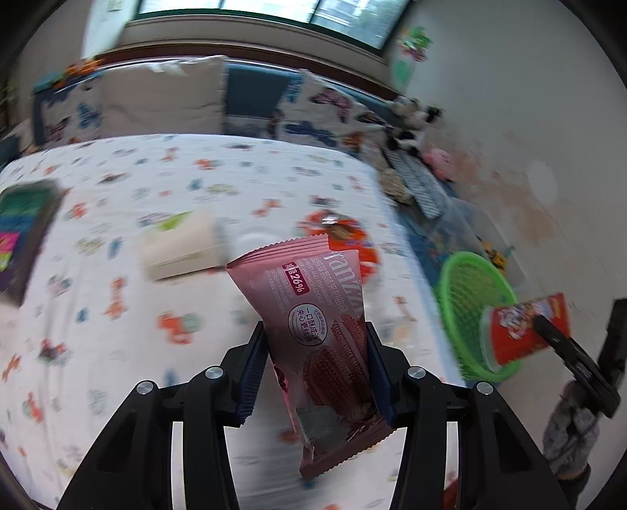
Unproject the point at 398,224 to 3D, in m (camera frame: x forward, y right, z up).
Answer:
(0.450, 0.169, 0.084)

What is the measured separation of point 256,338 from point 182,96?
1070 mm

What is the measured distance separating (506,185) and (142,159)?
129.7cm

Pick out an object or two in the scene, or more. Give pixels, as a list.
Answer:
- grey patterned knit sleeve (572, 428)

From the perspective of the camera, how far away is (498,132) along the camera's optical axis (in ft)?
2.52

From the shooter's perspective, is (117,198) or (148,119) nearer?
(117,198)

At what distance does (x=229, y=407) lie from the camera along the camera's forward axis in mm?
64

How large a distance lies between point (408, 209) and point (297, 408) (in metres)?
1.16

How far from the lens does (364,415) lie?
0.10 metres

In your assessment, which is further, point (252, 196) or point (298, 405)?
point (252, 196)

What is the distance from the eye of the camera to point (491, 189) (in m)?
0.87

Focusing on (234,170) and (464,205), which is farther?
(464,205)

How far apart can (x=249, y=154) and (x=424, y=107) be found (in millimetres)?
1292

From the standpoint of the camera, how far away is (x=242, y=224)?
31.6 cm

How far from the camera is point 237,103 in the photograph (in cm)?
90.3

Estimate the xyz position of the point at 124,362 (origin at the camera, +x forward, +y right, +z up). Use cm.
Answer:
(16.9, -18.5, -9.3)

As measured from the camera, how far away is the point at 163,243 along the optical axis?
199 mm

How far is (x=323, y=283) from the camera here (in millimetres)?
114
